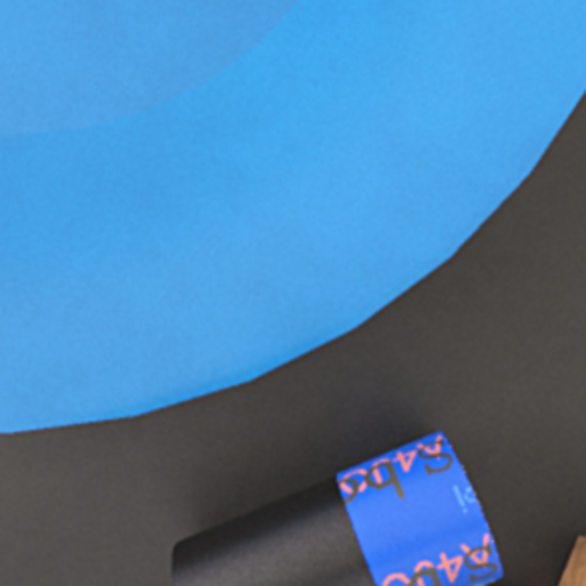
From the lens, the battery at [332, 564] is about 14.9cm away.
The segment joining the battery at [332, 564] and pixel [472, 368] has a length of 5.6cm.
The depth of pixel [354, 49] is 16.0cm.
Pixel [177, 273] appears at a camera distance of 15.9cm.
Seen from the camera, pixel [498, 420] lies at a depth of 17.9cm.
From the lens, pixel [542, 318] is about 17.7cm away.
